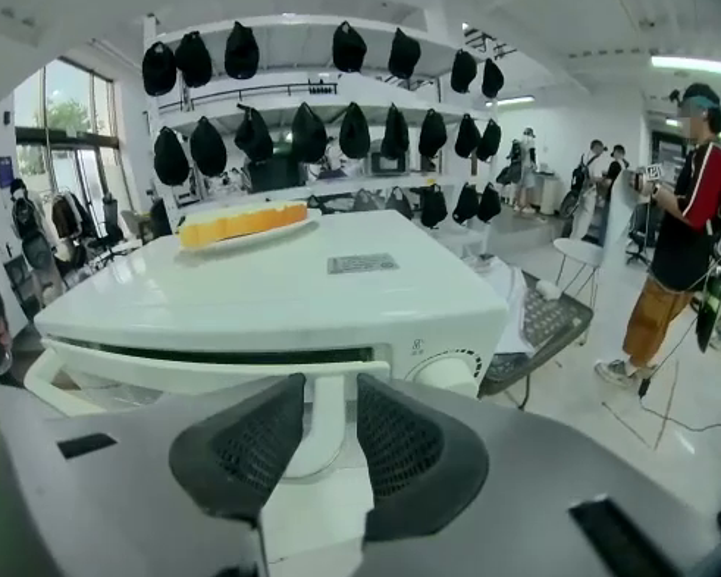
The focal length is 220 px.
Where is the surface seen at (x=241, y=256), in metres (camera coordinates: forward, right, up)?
(0.185, -0.109, 0.029)

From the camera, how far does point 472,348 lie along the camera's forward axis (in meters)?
0.13

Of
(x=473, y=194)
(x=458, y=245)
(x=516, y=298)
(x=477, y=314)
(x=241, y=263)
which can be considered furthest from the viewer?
(x=458, y=245)

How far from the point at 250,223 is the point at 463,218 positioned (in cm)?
149.4

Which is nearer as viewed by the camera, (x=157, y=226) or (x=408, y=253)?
(x=408, y=253)

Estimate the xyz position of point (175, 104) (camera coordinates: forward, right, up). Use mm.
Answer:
(3785, -5174, 5209)

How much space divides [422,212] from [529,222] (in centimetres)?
341.0

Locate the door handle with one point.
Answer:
(328,433)

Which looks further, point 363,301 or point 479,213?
point 479,213

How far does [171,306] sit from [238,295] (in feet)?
0.18

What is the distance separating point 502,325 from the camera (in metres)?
0.12

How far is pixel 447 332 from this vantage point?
11.8 centimetres

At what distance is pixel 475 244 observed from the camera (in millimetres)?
1621

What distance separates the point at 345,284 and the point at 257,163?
1.03 m

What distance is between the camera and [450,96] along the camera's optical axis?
4.823 ft

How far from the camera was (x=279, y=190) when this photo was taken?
3.293 ft

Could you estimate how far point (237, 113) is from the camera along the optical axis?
692 mm

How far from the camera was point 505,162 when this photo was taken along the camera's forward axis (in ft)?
13.68
